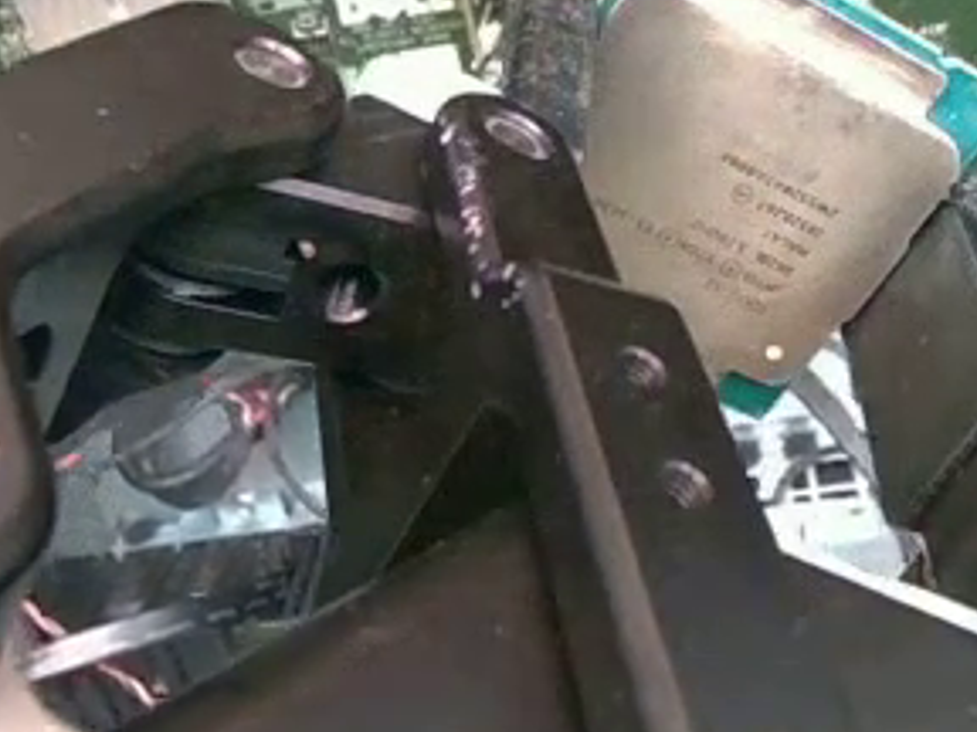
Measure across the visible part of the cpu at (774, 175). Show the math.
Physical size ≈ 3.9 cm
Endpoints: (594, 78), (904, 246)
Size in pixels = √((904 − 594)² + (246 − 78)²) = 353 px
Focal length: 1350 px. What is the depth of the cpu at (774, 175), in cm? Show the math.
Distance = focal length × physical size / size in pixels = 1350 × 3.9 / 353 = 14.9 cm
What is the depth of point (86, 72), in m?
0.093
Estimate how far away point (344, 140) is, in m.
0.109
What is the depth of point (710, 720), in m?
0.063
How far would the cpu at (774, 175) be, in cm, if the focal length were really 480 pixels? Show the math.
Distance = focal length × physical size / size in pixels = 480 × 3.9 / 353 = 5.3 cm
